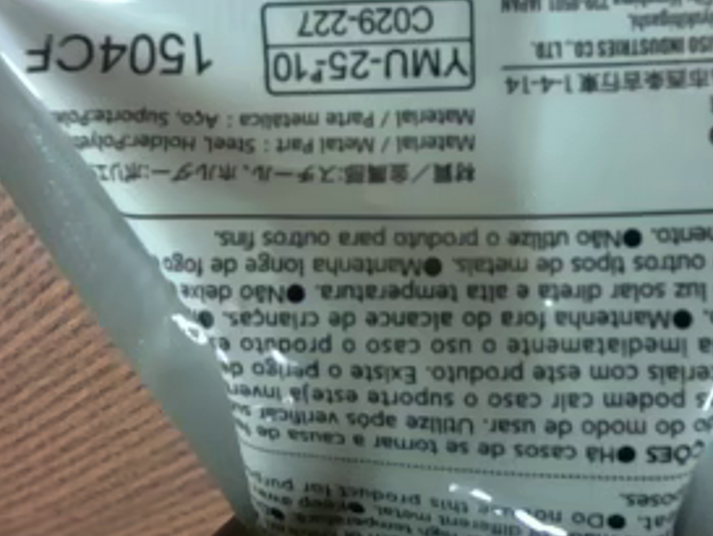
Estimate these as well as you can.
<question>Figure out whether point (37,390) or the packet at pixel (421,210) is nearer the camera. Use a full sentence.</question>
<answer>Of point (37,390) and the packet at pixel (421,210), the one nearer the lens is the packet at pixel (421,210).</answer>
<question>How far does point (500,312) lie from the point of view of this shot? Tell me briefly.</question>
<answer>Point (500,312) sits 3 inches from the camera.</answer>
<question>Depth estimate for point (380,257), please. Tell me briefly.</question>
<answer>Measured from the camera, point (380,257) is 3 inches away.</answer>
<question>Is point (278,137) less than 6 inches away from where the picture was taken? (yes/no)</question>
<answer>yes</answer>
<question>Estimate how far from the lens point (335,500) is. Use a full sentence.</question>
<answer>From the viewpoint of this photo, point (335,500) is 3 inches away.</answer>
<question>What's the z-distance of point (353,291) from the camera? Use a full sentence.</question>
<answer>From where the picture was taken, point (353,291) is about 3 inches away.</answer>
